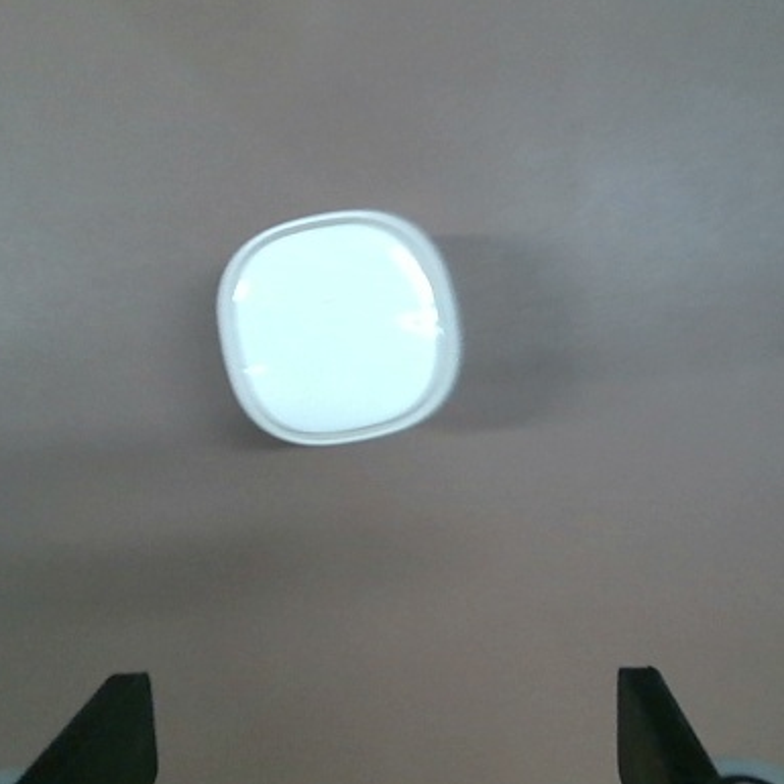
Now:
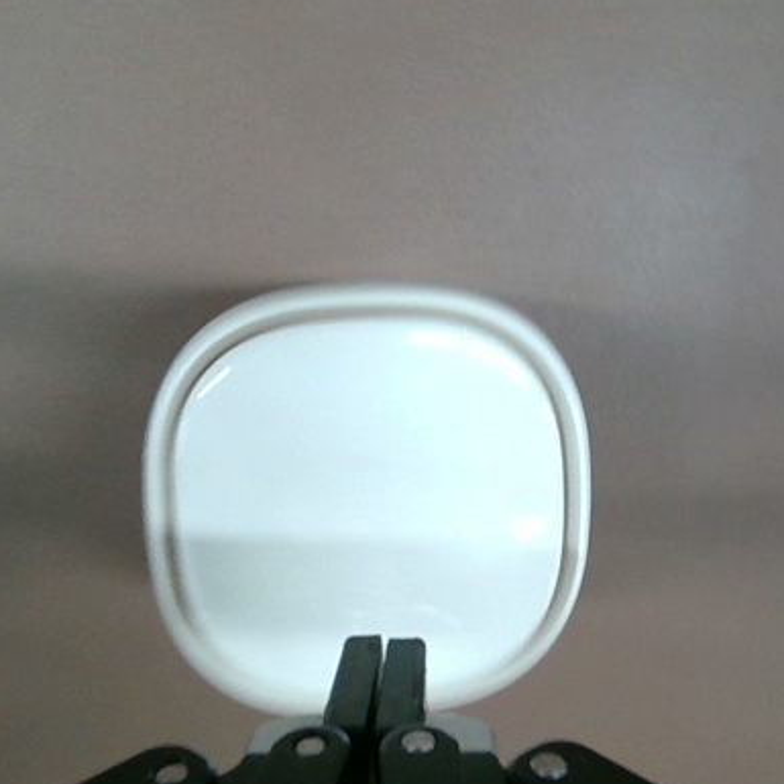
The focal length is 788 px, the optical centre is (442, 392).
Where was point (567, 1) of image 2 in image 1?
[438, 55]
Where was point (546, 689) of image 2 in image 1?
[505, 497]
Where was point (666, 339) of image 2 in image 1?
[540, 249]
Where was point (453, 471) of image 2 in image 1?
[374, 301]
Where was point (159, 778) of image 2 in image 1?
on the gripper
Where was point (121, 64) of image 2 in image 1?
[186, 139]
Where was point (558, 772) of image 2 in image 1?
on the gripper
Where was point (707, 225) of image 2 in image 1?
[552, 173]
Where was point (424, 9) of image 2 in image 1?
[354, 76]
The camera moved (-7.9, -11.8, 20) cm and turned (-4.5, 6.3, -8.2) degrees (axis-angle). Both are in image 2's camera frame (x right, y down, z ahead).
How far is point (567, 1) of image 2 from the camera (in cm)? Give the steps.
Match in image 1: (438, 55)
Lens distortion: small
With the camera's turn undone = (438, 55) rotated by (4.5, -6.3, 8.2) degrees = (404, -25)
Shift in x = 404 - 567 = -163 px
Pixels from centre = 404 - 442 = -38 px
Depth = (focal length × move right - pixels from centre × move ahead) / shift = (788 × (-7.9) - (-38) × 20) / (-163) = (-6225.2 - (-760)) / (-163) = -5465.2 / (-163) = 33.5 cm
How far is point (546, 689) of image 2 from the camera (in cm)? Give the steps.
Match in image 1: (505, 497)
Lens distortion: small
With the camera's turn undone = (505, 497) rotated by (4.5, -6.3, 8.2) degrees = (407, 436)
Shift in y = 436 - 689 = -253 px
Pixels from centre = 436 - 392 = 44 px
Depth = (focal length × move down - pixels from centre × move ahead) / shift = (788 × (-11.8) - 44 × 20) / (-253) = (-9298.4 - 880) / (-253) = -10178.4 / (-253) = 40.2 cm
